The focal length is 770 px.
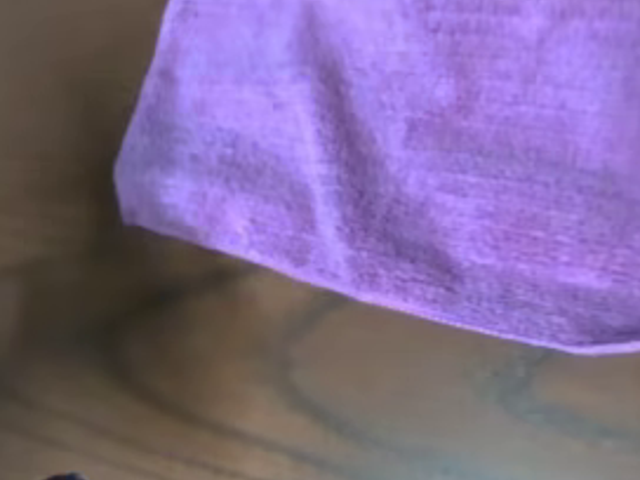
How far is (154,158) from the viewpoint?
0.360 m

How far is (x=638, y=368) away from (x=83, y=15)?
0.325 meters

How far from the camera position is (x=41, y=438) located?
1.213 feet

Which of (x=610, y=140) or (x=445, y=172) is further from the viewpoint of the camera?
(x=445, y=172)

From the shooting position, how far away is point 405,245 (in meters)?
0.273

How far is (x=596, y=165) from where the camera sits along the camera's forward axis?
24.4 cm

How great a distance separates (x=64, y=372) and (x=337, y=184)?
0.543 ft

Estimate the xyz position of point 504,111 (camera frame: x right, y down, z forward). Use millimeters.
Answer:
(66, -46, 267)

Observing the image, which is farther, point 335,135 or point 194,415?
point 194,415

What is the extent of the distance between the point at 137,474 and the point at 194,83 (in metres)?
0.171

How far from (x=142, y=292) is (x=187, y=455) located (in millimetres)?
75

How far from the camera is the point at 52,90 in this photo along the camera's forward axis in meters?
0.416

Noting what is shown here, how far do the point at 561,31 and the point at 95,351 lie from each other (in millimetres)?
242

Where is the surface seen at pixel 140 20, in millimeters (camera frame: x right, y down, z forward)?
(-84, -105, 390)

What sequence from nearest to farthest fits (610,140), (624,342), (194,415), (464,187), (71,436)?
(624,342), (610,140), (464,187), (194,415), (71,436)

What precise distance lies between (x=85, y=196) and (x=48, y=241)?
0.099 feet

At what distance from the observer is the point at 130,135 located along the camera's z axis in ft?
1.221

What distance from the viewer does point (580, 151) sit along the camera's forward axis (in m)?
0.249

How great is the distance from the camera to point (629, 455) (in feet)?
0.724

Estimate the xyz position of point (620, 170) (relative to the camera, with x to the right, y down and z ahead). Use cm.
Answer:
(9.8, -2.3, 23.9)

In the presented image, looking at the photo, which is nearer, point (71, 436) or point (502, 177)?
point (502, 177)

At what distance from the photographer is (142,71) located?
38.1 cm

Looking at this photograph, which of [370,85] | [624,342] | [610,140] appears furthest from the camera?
[370,85]
